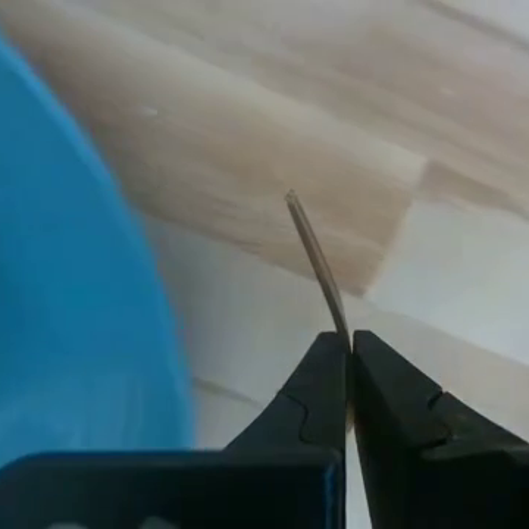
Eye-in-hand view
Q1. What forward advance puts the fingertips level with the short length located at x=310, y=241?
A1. Around 3 cm forward.

